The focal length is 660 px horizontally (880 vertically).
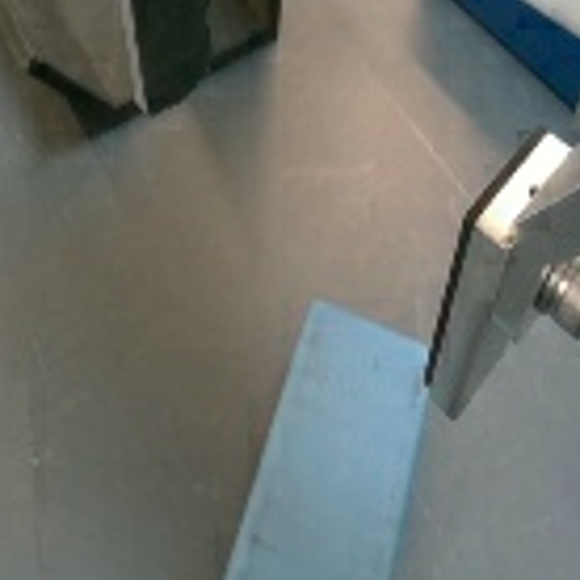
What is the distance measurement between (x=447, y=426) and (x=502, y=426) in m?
0.018

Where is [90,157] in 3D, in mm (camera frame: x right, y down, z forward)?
(-76, -38, 251)

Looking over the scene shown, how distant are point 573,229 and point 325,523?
91 mm

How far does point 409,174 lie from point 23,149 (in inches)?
5.86

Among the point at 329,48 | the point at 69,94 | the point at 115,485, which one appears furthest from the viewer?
the point at 329,48

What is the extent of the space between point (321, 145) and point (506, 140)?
2.95 inches

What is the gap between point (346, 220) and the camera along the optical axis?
245mm

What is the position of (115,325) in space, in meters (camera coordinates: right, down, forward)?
(-0.059, 0.009, 0.219)

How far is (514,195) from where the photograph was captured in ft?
0.358

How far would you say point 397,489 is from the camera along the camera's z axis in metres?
0.172

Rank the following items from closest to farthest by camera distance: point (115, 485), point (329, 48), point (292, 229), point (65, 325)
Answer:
point (115, 485) < point (65, 325) < point (292, 229) < point (329, 48)

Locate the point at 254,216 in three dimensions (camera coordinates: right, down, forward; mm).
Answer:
(-13, -20, 243)

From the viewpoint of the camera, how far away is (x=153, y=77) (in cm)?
16.2

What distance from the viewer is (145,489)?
0.638 ft

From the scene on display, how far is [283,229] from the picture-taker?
241 mm

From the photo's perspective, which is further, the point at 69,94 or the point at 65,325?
the point at 69,94

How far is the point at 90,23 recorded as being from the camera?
0.273 m

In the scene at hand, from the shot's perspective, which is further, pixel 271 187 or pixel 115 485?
pixel 271 187

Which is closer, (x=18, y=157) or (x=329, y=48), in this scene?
(x=18, y=157)

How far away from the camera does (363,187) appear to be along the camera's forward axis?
252 millimetres

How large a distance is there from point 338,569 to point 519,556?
0.211 ft

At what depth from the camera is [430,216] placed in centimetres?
24.8

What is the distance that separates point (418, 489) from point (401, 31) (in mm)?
161
